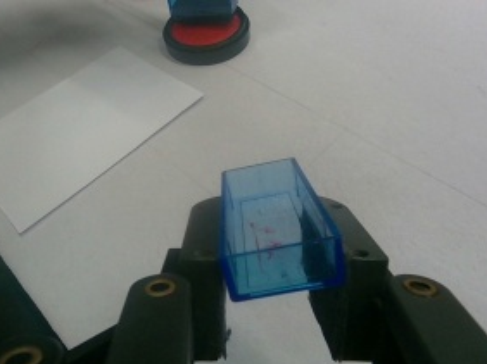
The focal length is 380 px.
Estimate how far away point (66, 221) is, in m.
0.220
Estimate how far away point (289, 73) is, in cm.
27.4
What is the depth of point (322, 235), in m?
0.077
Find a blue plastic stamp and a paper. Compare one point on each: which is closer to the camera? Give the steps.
Blue plastic stamp: pixel (280, 251), depth ≈ 7.6 cm
Paper: pixel (44, 150), depth ≈ 25.3 cm
Depths: 7.6 < 25.3
Answer: blue plastic stamp
